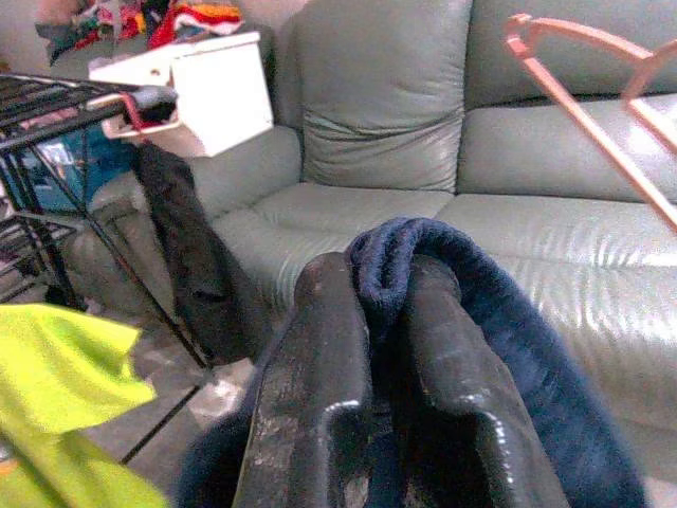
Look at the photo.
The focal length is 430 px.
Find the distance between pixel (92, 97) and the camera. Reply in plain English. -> Measured from the camera, pixel (92, 97) is 576 mm away.
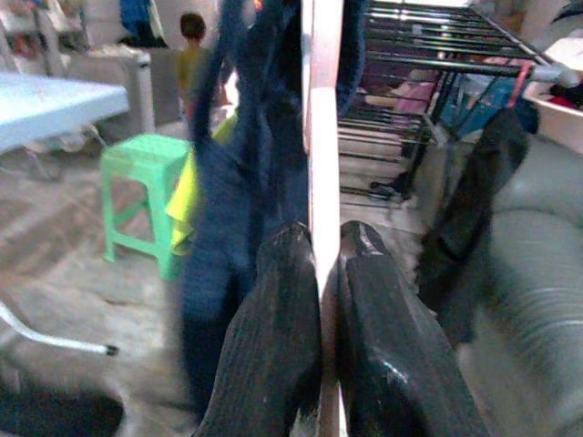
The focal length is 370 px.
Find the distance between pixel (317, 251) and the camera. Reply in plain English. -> Measured from the camera, pixel (317, 251) is 78 mm away.
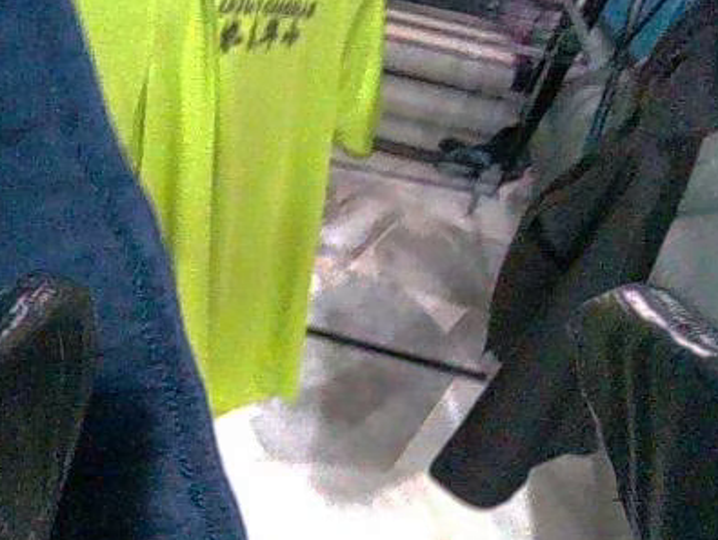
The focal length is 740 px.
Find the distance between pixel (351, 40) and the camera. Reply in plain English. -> Measured from the camera, pixel (351, 40) is 780 mm away.
